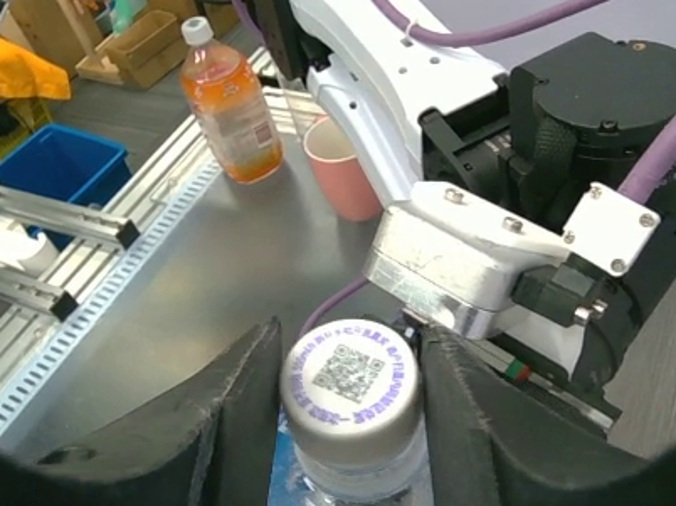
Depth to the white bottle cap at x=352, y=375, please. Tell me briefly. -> The white bottle cap at x=352, y=375 sits 0.131 metres from the camera.
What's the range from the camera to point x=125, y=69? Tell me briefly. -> Point x=125, y=69 appears at a camera distance of 2.549 metres.
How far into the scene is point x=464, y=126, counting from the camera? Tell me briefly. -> The z-distance from the camera to point x=464, y=126 is 0.339 metres.
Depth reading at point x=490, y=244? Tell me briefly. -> The estimated depth of point x=490, y=244 from the camera is 0.173 metres.
